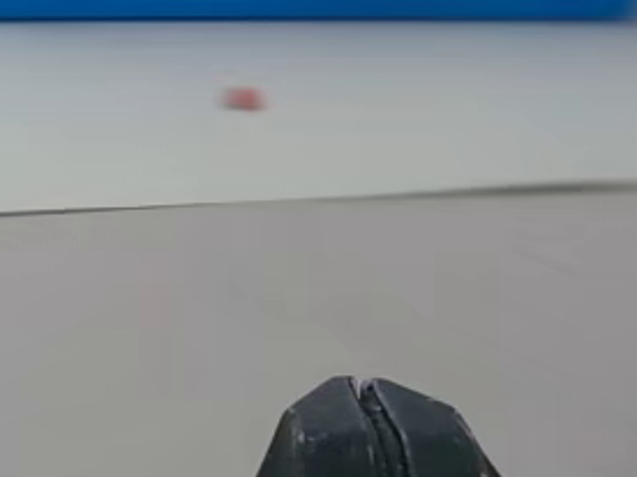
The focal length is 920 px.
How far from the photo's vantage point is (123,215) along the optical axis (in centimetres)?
26.6

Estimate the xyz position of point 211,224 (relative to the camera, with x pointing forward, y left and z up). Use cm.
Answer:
(26.6, 3.1, 0.3)

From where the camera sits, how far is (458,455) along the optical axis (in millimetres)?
73

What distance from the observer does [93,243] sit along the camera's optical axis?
9.95 inches

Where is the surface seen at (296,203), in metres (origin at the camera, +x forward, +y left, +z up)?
(0.282, 0.007, 0.010)

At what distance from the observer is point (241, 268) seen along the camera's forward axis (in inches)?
9.79

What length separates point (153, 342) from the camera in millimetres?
217

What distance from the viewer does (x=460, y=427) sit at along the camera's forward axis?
7.7 centimetres

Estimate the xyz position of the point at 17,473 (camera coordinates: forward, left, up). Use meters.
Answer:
(0.177, 0.061, -0.047)

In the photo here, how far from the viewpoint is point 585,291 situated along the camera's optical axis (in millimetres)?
257

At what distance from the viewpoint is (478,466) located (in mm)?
72

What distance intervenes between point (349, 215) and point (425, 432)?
20.6 centimetres

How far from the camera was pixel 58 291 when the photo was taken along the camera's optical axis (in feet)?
0.76
